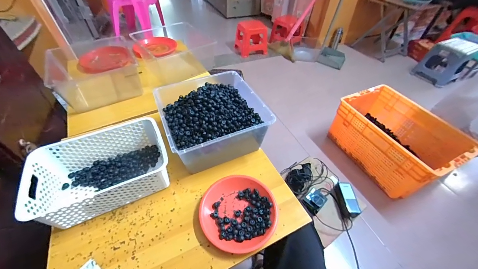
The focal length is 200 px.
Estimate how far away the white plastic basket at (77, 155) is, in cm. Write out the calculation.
Opposite edges: (16, 200), (166, 151)
True span ≈ 42.7 cm
Span in the image = √((166 - 16)² + (200 - 151)²) = 158 px
Distance from the camera = focal length · true span / span in the image = 200 · 42.7 / 158 = 54.1 cm
